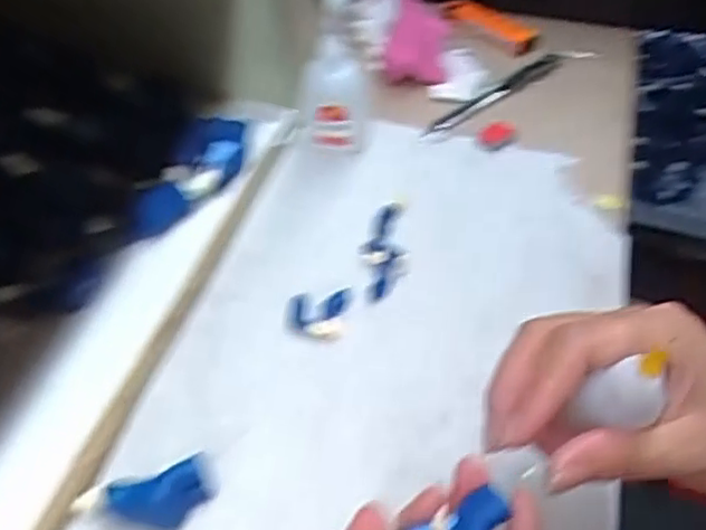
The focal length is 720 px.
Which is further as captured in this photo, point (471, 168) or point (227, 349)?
point (471, 168)

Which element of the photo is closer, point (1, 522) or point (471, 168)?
point (1, 522)

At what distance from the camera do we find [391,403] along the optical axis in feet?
1.157

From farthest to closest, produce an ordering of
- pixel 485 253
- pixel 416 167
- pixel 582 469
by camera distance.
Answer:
1. pixel 416 167
2. pixel 485 253
3. pixel 582 469

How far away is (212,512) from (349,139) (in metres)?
0.245

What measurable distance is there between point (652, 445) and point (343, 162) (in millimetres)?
280

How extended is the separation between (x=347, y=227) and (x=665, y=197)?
0.479m

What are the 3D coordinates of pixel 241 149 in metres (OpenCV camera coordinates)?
(-0.066, -0.069, 0.435)

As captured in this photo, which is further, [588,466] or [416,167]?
[416,167]

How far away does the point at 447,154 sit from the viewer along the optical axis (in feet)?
1.512

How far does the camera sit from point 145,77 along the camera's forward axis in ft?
1.546

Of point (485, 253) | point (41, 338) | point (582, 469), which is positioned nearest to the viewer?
point (582, 469)

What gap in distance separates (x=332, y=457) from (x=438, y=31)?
0.328 meters

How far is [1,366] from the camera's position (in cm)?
35.9

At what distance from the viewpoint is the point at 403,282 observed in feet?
1.323

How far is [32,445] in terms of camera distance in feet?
1.154

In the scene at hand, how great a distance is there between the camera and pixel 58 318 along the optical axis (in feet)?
1.238

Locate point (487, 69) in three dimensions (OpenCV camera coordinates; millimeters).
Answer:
(97, -140, 514)

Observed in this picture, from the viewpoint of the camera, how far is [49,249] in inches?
15.33

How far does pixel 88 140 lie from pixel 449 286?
0.222 m

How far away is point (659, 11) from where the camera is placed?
31.68 inches

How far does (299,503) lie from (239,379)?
6.9 cm

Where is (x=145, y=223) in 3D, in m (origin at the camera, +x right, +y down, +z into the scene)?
(-0.113, -0.023, 0.401)
